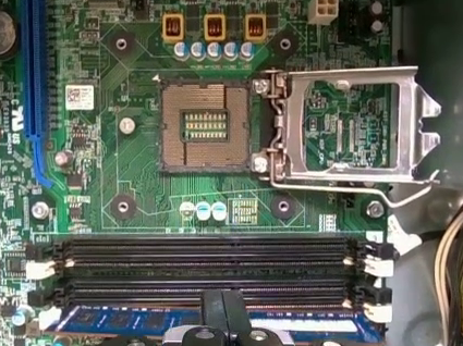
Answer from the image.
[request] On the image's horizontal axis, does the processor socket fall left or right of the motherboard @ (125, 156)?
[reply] Right.
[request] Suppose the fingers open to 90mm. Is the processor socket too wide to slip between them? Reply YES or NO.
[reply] NO.
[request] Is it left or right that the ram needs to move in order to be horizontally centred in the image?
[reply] Right.
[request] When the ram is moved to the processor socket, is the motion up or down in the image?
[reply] Up.
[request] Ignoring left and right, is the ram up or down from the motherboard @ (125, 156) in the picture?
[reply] Down.
